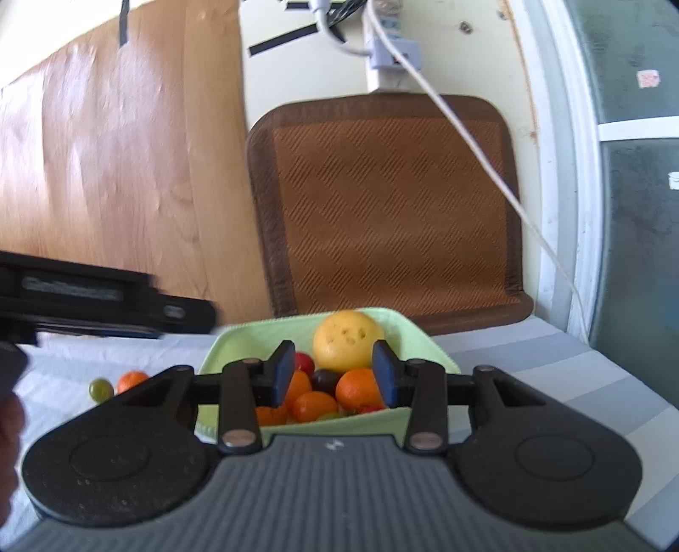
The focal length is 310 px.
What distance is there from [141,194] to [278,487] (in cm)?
48.4

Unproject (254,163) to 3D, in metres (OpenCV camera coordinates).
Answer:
(-0.098, -0.139, 0.379)

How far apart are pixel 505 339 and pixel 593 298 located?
170mm

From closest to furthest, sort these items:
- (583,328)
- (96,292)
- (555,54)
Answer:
(96,292)
(583,328)
(555,54)

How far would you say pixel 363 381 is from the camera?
219 millimetres

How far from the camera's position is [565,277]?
0.278 m

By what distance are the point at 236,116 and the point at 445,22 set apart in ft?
1.171

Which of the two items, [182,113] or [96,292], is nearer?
[96,292]

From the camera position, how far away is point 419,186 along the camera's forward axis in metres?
0.401

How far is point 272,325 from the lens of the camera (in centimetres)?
30.7

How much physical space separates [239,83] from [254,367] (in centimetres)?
42.0

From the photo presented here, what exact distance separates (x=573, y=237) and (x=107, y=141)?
76.0 centimetres

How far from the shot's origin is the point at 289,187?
0.392 metres

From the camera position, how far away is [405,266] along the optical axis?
425mm

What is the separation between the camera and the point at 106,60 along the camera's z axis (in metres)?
0.344

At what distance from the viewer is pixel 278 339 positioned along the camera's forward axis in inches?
12.06

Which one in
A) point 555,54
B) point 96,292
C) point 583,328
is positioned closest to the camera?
point 96,292

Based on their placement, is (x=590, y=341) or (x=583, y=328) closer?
(x=583, y=328)

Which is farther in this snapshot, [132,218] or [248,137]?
[132,218]

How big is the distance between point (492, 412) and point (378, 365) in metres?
0.057

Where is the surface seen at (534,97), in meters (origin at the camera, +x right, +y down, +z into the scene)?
(0.326, -0.281, 0.371)

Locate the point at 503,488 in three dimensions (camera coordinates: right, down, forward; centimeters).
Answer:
(3.0, 3.7, 3.9)

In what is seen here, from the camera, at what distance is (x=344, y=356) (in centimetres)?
25.2
